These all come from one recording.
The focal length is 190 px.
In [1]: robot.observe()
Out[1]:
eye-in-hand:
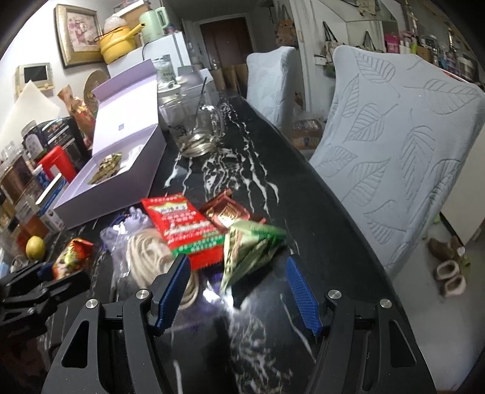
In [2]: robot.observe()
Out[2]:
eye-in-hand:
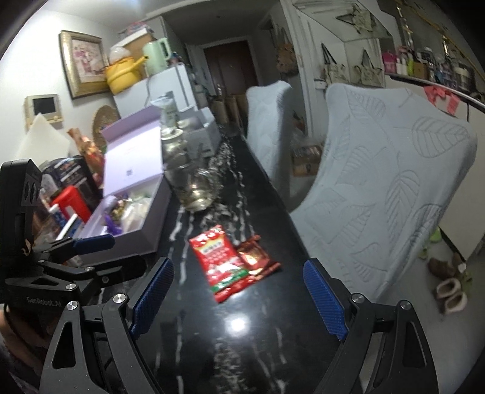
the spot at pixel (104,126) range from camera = 65.8 centimeters
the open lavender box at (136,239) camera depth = 29.8 centimeters
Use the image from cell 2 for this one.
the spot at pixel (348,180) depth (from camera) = 41.3 centimeters
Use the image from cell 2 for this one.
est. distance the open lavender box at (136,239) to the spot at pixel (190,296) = 14.8 centimeters
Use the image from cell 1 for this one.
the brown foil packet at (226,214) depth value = 18.8 centimeters
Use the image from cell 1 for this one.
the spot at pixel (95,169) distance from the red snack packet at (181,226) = 41.0 centimeters
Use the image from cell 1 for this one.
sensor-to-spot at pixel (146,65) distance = 37.8 centimeters
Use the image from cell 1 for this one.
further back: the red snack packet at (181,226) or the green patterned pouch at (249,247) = the red snack packet
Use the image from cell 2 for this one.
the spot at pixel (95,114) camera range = 55.8 centimeters
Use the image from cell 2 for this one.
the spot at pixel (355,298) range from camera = 6.9 centimeters
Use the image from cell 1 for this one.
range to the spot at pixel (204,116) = 28.4 centimeters
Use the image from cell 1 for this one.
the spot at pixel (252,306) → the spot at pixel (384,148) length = 39.6 centimeters
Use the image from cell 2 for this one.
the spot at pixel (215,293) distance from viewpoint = 22.1 centimeters
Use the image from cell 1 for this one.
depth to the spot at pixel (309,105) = 168.7 centimeters
